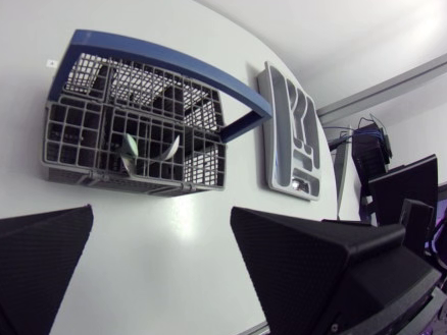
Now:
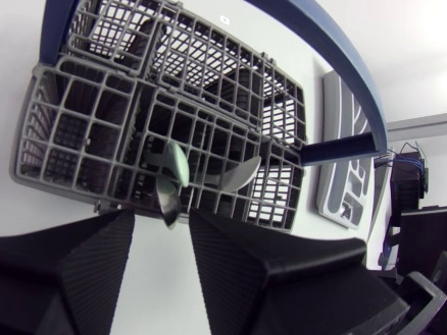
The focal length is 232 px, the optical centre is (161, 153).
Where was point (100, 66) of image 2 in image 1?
[81, 99]
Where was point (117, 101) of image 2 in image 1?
[93, 116]
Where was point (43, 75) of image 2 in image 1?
[52, 107]
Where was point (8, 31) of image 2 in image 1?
[4, 78]
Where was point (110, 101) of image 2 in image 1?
[89, 117]
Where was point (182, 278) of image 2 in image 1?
[159, 247]
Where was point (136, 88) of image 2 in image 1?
[102, 108]
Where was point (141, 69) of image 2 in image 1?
[104, 98]
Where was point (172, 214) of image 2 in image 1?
[132, 169]
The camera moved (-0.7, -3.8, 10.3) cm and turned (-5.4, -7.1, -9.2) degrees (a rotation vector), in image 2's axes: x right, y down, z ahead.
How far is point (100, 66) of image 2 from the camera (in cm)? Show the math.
In image 1: (81, 99)
Lens distortion: too large to triangulate
Depth by eye ~ 11.9 cm
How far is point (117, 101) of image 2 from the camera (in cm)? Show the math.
In image 1: (93, 116)
Lens distortion: small
Without the rotation = (93, 116) rotated by (5.4, 7.1, 9.2) degrees = (130, 86)
Parallax in y = 86 - 101 = -15 px
Pixels from centre = 86 - 153 = -67 px
Depth = (focal length * move down - pixels from centre * move ahead) / parallax = (232 * (-3.8) - (-67) * 10.3) / (-15) = (-881.6 - (-690.1)) / (-15) = -191.5 / (-15) = 12.8 cm
